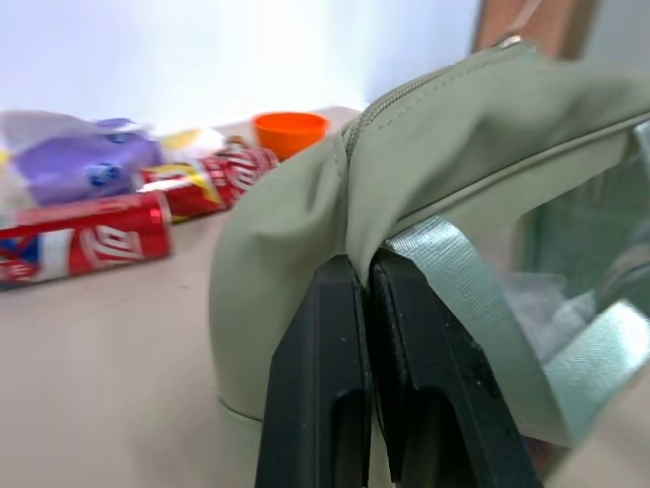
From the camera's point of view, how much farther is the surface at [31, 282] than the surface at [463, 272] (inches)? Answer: The surface at [31, 282] sits deeper in the scene than the surface at [463, 272], by 7.7 inches.
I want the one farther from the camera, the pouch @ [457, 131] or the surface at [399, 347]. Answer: Of the pouch @ [457, 131] and the surface at [399, 347], the one with the larger depth is the pouch @ [457, 131].
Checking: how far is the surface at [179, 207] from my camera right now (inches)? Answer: The estimated depth of the surface at [179, 207] from the camera is 15.0 inches.
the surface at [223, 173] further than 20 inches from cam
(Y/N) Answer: N
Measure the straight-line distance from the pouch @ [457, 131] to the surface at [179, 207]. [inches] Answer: Going straight from the pouch @ [457, 131] to the surface at [179, 207] covers 12.7 inches.
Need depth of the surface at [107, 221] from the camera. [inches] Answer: Seen from the camera, the surface at [107, 221] lies at a depth of 12.1 inches.
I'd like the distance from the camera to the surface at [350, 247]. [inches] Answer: The surface at [350, 247] has a depth from the camera of 3.8 inches.
